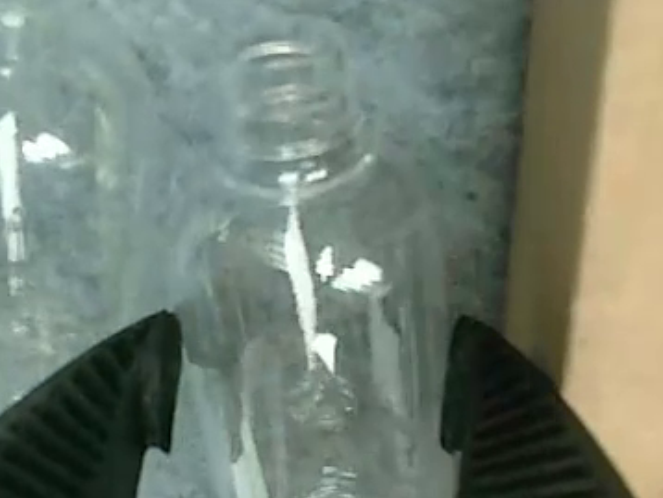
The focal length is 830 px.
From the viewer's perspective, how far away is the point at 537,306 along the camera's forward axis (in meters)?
0.13

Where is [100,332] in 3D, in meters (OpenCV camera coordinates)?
(-0.044, 0.016, 0.156)

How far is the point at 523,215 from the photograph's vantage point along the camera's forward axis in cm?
13.4

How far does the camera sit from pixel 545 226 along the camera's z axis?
123mm

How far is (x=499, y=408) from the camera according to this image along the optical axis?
108 mm

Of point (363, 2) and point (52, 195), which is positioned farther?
point (52, 195)

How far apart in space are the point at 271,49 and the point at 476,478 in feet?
0.22

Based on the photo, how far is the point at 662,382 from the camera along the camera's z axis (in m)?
0.16

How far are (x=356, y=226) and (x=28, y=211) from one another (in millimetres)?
57

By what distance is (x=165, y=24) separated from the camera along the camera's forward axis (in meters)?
0.12

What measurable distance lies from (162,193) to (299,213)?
24mm

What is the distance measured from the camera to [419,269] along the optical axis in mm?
141

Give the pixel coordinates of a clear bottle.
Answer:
(308, 243)

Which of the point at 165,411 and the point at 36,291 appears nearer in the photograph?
the point at 165,411

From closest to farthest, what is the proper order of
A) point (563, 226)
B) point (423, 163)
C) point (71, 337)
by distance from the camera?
point (563, 226) → point (423, 163) → point (71, 337)

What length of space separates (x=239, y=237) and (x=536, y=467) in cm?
6.1

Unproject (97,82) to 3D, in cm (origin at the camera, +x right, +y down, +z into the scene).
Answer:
(-3.7, -2.6, 12.6)

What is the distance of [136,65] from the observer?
0.12 m
